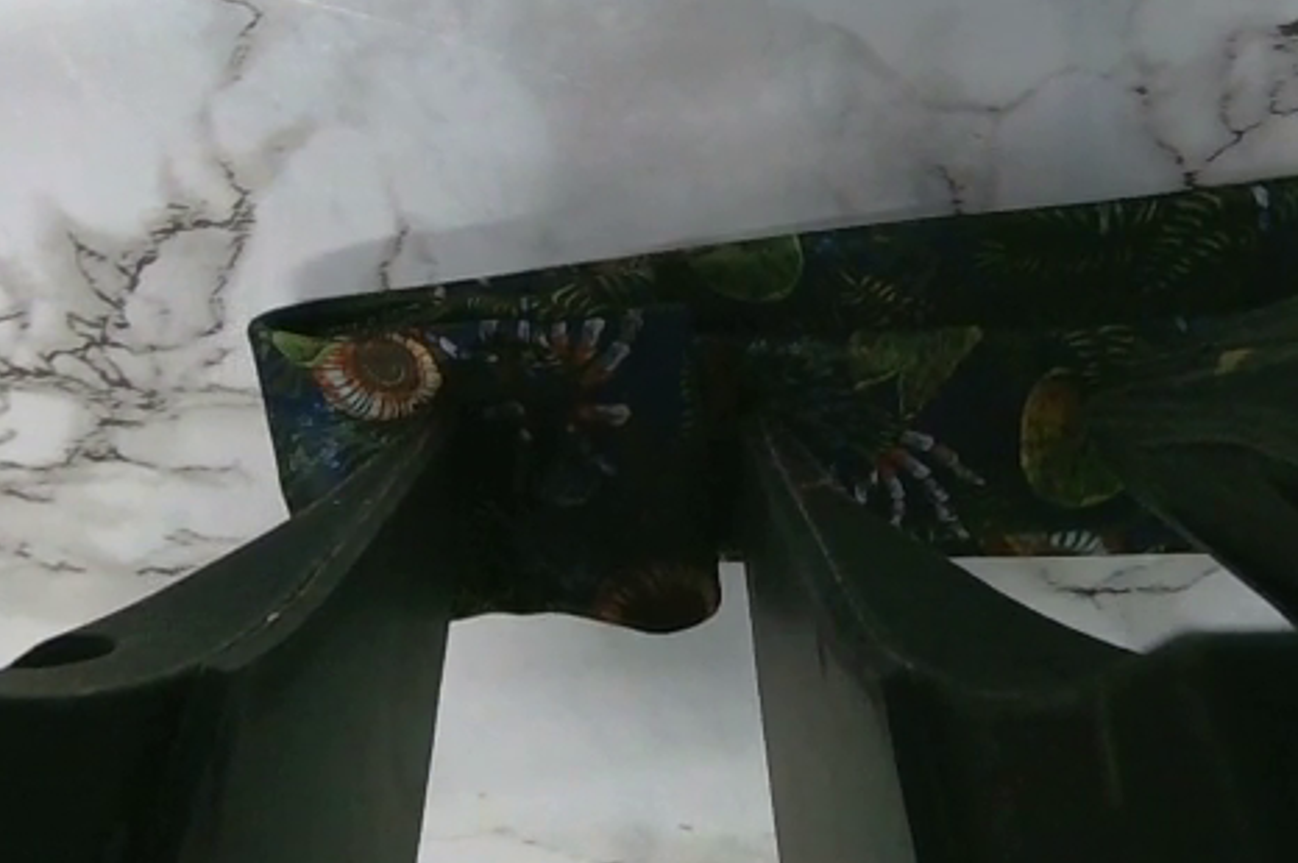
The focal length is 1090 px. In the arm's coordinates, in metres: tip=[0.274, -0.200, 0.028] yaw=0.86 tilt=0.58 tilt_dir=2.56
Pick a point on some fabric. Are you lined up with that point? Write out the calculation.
Fabric: pixel (928, 354)
Spot straight below the gripper: (595, 448)
Gap right in the picture ≈ 0.044 m
Gap up in the picture ≈ 0.014 m
Picture right, in the arm's axes = (cos(yaw), sin(yaw)) = (cos(0.86), sin(0.86)) = (0.652, 0.758)
Picture up, in the arm's axes = (-sin(yaw), cos(yaw)) = (-0.758, 0.652)
Move = gap right × picture right + gap up × picture up = 0.044 × (0.652, 0.758) + 0.014 × (-0.758, 0.652) = (0.018, 0.042) m
Target = tip + move = (0.274, -0.200) + (0.018, 0.042) = (0.292, -0.158) m
Distance to move = √(0.018² + 0.042²) = 0.046 m
Lined up (within 0.02 m)? 0.046 ≥ 0.02, so no
